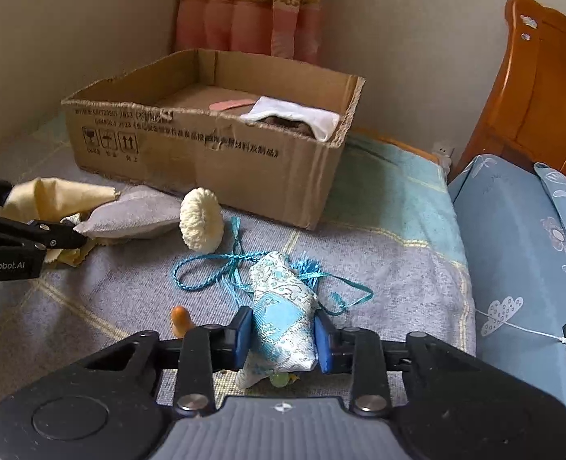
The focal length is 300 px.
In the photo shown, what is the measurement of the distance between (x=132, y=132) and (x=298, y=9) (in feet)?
2.01

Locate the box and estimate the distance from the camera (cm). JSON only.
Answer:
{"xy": [211, 149], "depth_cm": 20.1}

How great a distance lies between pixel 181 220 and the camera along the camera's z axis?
0.18 meters

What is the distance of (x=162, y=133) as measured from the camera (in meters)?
0.20

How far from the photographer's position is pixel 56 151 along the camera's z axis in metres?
0.28

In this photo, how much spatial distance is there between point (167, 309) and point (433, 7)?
1.10 metres

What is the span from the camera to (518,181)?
68.2 cm

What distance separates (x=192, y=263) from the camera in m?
0.20

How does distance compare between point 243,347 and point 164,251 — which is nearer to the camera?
point 243,347

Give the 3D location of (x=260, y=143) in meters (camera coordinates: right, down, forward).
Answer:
(-0.014, -0.056, 0.189)

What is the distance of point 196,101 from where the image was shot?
360 millimetres

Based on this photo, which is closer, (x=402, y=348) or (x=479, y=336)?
(x=402, y=348)

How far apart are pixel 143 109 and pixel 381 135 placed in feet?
1.05

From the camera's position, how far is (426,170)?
34.8 cm

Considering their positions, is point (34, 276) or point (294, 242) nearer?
point (34, 276)

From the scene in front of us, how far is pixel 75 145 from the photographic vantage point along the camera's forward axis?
0.766 feet

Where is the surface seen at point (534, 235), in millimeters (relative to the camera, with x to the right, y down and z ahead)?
(574, 2, 511)

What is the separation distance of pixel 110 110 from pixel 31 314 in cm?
16.3
